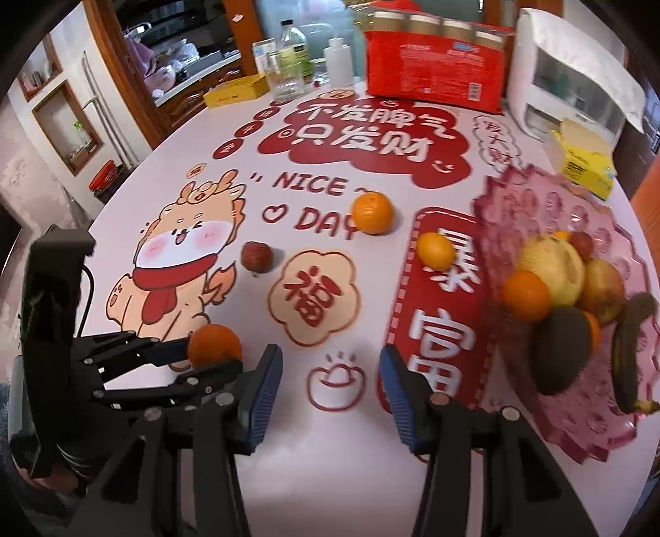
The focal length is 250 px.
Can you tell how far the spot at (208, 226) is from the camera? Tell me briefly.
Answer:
It's 276 mm away.
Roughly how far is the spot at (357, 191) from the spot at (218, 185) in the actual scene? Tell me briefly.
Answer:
approx 198 mm
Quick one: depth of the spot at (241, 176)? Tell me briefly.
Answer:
The depth is 315 mm.
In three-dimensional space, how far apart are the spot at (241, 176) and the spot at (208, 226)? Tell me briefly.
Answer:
Somewhere around 94 mm.
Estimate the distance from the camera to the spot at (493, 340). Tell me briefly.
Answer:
Roughly 176 mm.
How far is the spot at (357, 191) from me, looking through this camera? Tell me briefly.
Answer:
Maybe 270 mm.
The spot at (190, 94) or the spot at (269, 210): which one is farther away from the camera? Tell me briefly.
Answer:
The spot at (190, 94), by depth.
